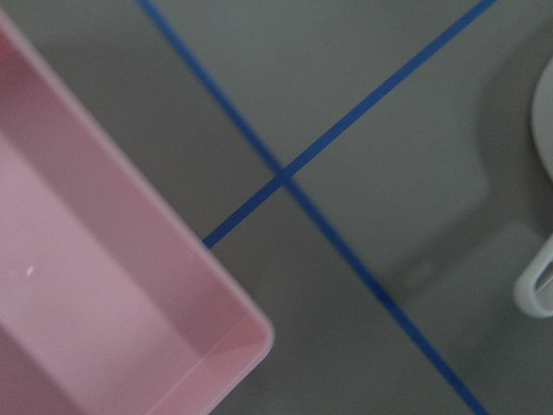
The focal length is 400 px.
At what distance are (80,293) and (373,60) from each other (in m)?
0.34

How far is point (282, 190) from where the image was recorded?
36.1cm

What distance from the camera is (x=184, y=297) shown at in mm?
344

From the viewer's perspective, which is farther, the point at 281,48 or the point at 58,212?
the point at 281,48

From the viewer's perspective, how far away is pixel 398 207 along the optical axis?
0.37 meters

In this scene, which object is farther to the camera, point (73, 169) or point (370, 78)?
point (370, 78)

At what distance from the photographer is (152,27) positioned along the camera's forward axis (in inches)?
14.26

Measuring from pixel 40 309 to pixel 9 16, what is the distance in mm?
256

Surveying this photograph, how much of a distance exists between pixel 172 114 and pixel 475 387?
1.207 feet

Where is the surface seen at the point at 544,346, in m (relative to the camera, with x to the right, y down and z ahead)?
(0.251, 0.128, 0.375)

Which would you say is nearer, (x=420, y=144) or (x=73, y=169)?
(x=73, y=169)

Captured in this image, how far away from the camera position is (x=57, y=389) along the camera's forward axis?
12.94 inches

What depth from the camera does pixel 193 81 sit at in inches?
14.24

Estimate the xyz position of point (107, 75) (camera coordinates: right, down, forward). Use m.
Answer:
(-0.149, -0.118, 0.354)

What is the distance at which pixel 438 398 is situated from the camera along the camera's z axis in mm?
360

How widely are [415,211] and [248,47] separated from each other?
0.22 metres

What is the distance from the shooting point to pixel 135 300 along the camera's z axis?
341 mm

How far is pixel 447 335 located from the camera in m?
0.37

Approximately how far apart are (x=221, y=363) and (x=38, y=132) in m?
0.25

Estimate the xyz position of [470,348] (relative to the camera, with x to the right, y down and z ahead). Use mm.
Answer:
(177, 127, 367)

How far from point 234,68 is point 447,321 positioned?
30.1 cm
